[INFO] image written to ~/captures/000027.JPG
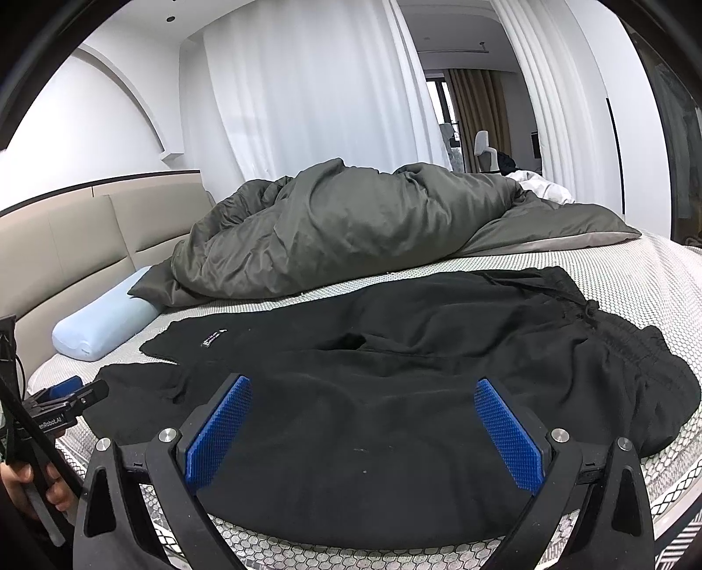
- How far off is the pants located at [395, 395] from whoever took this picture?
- 237 millimeters.
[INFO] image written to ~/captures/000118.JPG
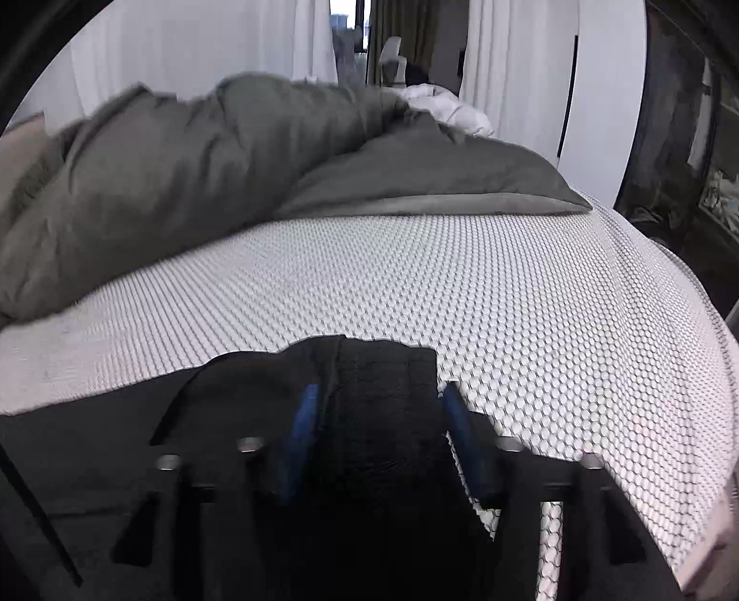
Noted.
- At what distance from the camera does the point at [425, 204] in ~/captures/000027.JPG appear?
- 628 millimeters.
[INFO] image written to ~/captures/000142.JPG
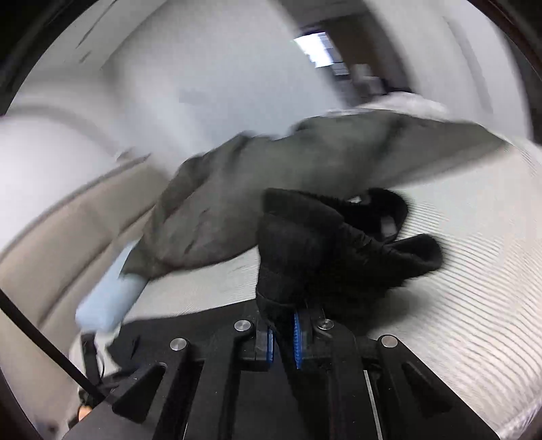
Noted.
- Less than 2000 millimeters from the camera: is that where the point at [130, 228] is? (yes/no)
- Yes.
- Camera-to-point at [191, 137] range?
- 1623 millimeters.
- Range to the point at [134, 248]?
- 842 millimeters.
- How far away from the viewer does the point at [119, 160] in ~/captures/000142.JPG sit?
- 1441 millimeters.
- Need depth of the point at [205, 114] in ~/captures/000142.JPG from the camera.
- 1516 millimeters.
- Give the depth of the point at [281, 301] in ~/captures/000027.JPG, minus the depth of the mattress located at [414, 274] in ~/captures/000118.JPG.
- 351 millimeters.
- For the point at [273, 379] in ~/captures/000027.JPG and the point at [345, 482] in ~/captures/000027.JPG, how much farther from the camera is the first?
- 125 millimeters.
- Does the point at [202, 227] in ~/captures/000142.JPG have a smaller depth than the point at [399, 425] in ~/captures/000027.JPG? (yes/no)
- No.
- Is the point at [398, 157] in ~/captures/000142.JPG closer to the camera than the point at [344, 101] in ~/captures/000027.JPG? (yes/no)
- Yes.
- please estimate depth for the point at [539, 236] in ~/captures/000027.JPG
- 559 millimeters.
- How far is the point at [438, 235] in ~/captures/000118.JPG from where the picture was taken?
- 395 millimeters.
